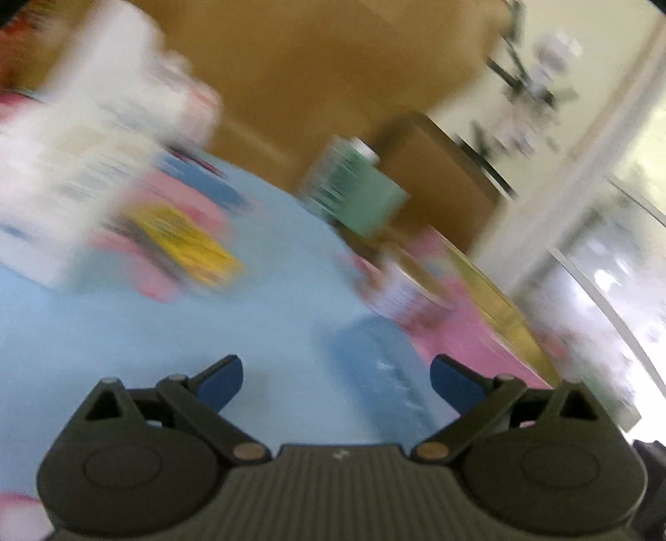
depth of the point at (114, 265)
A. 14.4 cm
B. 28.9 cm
A.
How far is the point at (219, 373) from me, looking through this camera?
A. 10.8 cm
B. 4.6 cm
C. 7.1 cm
A.
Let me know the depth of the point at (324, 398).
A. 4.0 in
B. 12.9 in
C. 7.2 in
C.
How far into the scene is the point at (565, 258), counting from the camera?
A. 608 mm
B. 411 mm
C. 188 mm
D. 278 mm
A.
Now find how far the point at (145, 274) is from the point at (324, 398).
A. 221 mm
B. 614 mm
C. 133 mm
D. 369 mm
C.
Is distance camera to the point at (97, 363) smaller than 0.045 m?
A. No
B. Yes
A.
